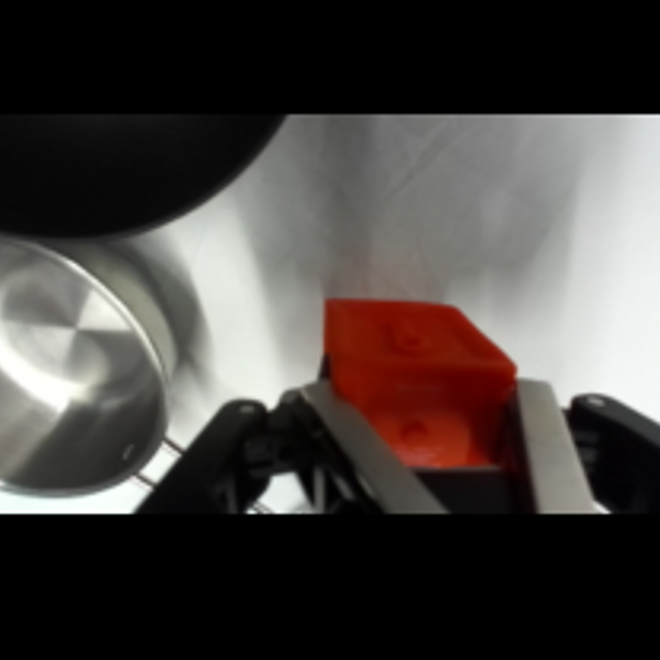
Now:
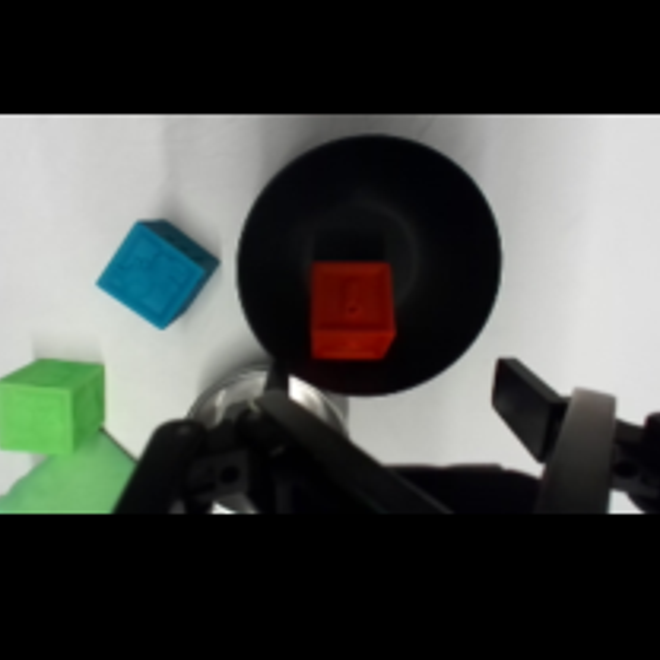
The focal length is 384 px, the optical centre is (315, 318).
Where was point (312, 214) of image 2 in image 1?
out of view
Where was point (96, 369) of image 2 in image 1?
out of view
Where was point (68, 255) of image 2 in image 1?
out of view
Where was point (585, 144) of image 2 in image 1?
out of view
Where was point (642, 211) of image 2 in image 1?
out of view
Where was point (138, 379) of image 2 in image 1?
out of view
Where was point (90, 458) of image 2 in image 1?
out of view
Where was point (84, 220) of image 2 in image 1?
out of view
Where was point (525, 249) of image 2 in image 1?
out of view
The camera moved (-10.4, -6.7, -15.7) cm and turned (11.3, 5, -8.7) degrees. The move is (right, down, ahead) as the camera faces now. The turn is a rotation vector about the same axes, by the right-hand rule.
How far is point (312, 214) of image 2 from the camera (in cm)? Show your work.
Same point in image 1: out of view, so can't triangulate
Depth by eye ≈ 29.8 cm
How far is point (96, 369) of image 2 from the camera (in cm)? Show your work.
Same point in image 1: out of view, so can't triangulate
Depth by eye ≈ 32.1 cm
